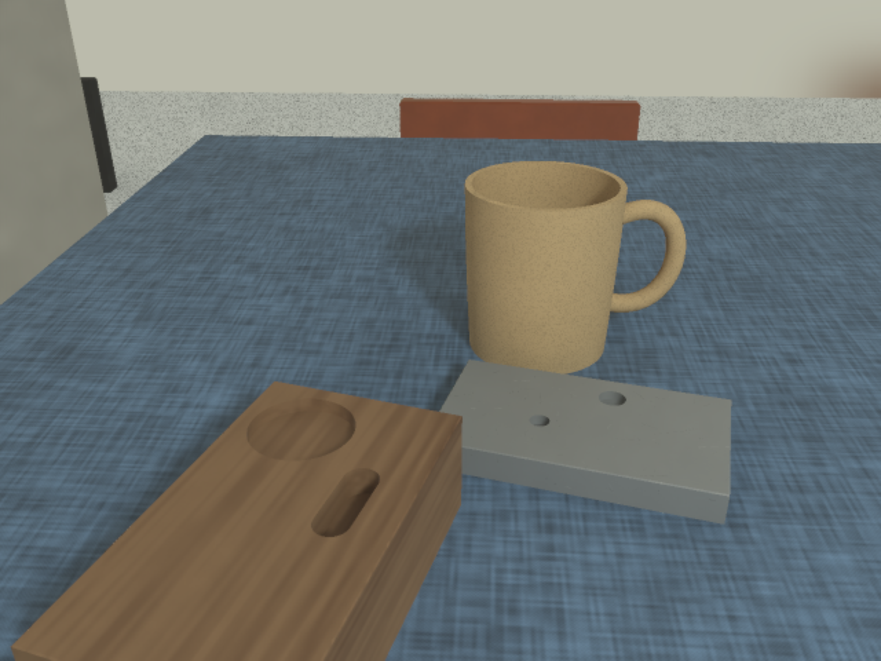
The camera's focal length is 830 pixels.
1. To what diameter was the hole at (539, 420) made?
0.9 centimetres
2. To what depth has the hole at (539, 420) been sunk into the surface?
0.5 centimetres
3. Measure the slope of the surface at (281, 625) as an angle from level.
0°
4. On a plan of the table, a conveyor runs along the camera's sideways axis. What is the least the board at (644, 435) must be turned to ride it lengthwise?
18°
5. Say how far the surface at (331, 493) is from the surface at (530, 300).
16.2 centimetres
